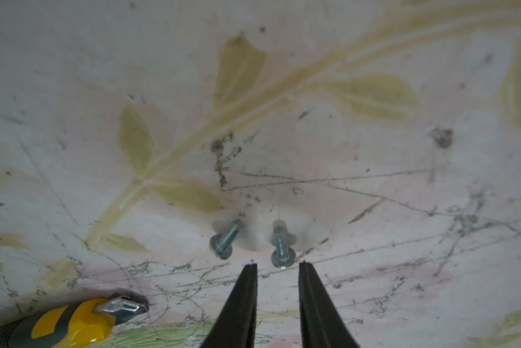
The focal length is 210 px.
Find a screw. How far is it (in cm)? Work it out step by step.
Location: (283, 256)
Endpoints: (282, 268), (286, 229)
Size in the image = √((286 − 282)² + (268 − 229)²) = 39 px
Physical size ≈ 1.8 cm
Distance = focal length × physical size / size in the image = 210 × 1.8 / 39 = 9.7 cm
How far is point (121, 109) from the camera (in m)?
0.07
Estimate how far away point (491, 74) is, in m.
0.06
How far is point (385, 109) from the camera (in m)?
0.07
